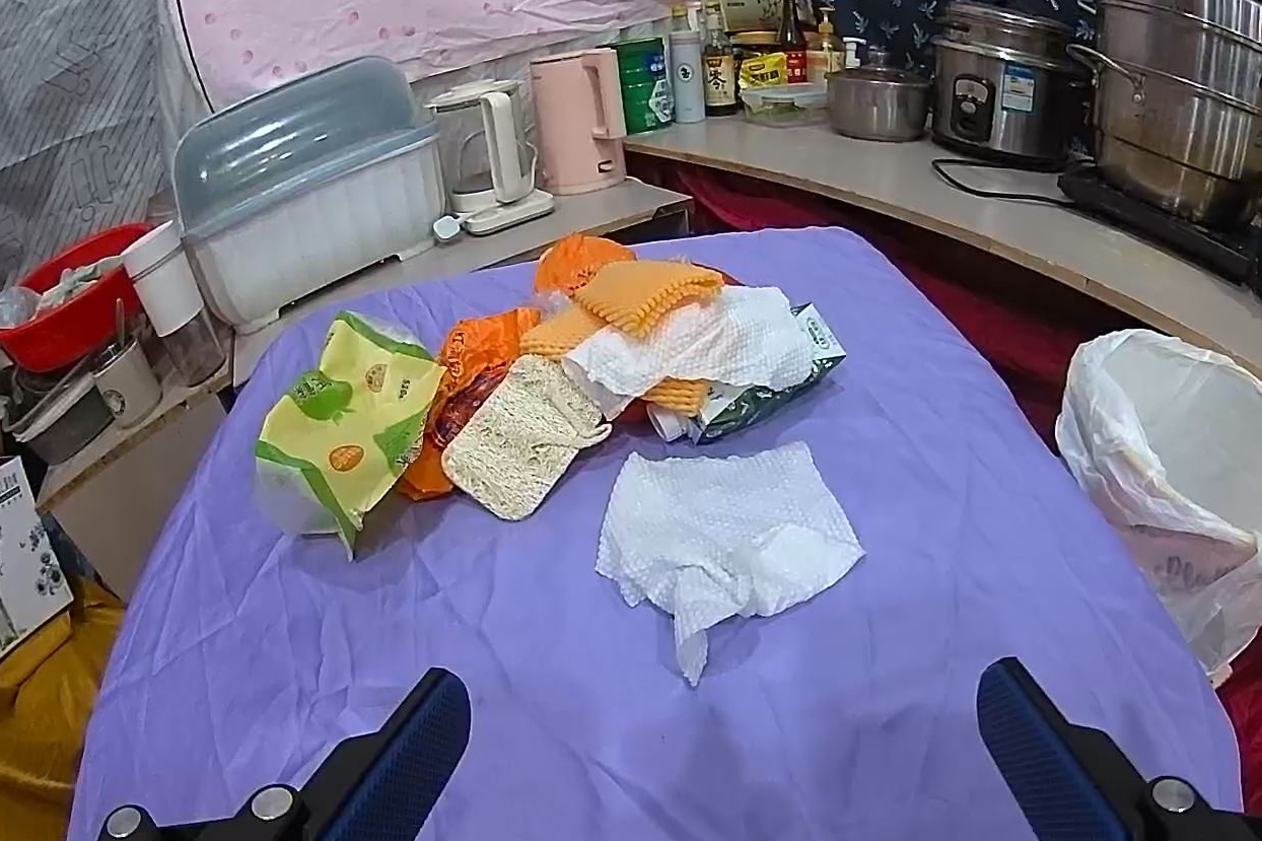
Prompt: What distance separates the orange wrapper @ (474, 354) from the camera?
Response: Approx. 15.7 inches.

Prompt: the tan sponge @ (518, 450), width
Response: Approx. 3.8 inches.

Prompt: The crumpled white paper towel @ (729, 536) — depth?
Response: Approx. 13.0 inches.

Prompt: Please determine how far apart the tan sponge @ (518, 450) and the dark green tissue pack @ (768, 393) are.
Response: Approx. 6.2 inches.

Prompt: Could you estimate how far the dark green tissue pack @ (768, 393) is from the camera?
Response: Approx. 15.1 inches.

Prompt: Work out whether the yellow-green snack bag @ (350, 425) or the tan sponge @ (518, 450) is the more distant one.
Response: The tan sponge.

